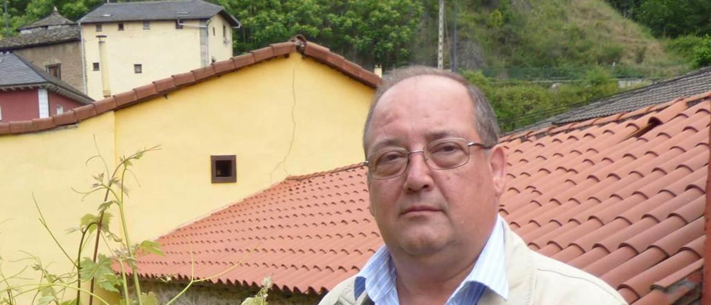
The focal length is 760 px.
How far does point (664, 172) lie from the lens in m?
3.97

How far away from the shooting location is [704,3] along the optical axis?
5572cm

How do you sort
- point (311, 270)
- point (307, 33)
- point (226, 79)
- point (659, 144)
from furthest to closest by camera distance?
point (307, 33)
point (226, 79)
point (311, 270)
point (659, 144)

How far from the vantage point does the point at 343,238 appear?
20.6 feet

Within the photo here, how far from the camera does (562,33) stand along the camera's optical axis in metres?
60.4

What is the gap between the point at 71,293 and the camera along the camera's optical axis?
7.44 meters

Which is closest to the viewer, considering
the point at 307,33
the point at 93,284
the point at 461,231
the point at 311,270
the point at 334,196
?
the point at 461,231

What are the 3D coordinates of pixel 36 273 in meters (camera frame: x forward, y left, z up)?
(9.47, 3.97, -1.50)

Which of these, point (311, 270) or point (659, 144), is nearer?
point (659, 144)

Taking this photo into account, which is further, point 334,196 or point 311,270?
point 334,196

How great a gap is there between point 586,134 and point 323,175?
484cm

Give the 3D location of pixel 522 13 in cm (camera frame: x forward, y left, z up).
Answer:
(6369, -1395, 1163)

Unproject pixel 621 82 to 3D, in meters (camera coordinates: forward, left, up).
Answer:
(45.44, -15.88, 4.16)

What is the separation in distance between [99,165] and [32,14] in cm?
5268

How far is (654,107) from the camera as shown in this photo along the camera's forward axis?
6336 millimetres

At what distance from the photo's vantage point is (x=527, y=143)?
7055mm

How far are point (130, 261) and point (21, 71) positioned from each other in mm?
32670

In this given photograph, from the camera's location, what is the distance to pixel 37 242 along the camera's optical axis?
9.84 meters

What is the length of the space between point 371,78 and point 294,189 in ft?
7.12

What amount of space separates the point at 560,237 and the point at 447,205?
2.26 m

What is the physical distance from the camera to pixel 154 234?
33.7 feet

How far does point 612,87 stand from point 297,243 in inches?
1524
